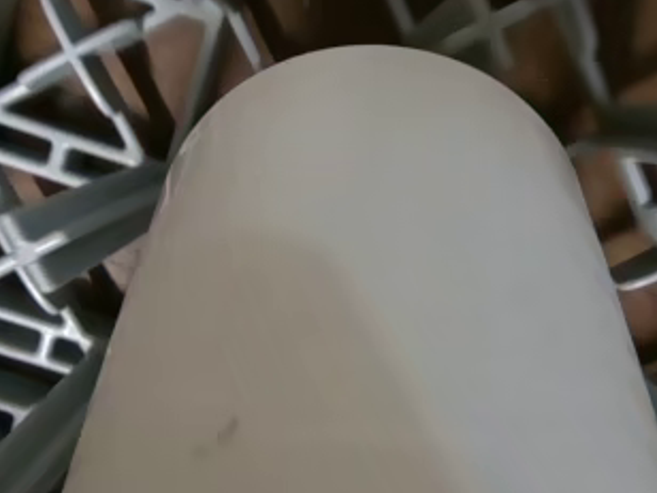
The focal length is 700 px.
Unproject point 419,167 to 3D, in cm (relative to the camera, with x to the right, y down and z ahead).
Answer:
(1.1, -1.0, 8.7)

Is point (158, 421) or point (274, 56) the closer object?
point (158, 421)

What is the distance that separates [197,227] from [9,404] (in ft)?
0.442

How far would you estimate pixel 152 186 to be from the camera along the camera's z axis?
152mm

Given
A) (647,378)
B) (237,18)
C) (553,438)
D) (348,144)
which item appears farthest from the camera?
(647,378)

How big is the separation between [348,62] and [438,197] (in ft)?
0.097

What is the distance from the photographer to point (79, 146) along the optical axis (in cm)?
18.2

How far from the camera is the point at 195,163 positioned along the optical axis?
0.100m

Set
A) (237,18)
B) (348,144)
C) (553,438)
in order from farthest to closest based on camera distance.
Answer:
(237,18)
(348,144)
(553,438)

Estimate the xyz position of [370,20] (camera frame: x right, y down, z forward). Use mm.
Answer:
(11, -60, 183)

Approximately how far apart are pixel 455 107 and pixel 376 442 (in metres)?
0.052

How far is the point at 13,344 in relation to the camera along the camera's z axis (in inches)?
7.54

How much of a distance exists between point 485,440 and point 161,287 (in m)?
0.043

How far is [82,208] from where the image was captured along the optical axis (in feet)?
0.413

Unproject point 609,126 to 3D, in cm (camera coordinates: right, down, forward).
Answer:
(7.1, -3.0, 17.1)

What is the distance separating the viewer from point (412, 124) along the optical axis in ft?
0.304

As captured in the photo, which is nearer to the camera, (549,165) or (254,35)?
(549,165)

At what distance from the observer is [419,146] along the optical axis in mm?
89

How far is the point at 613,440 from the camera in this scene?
0.070 metres

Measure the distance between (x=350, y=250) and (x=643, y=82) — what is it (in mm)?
143

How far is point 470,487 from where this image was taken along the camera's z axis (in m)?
0.061

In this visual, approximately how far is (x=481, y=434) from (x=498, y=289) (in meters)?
0.018

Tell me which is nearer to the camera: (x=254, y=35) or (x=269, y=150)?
(x=269, y=150)
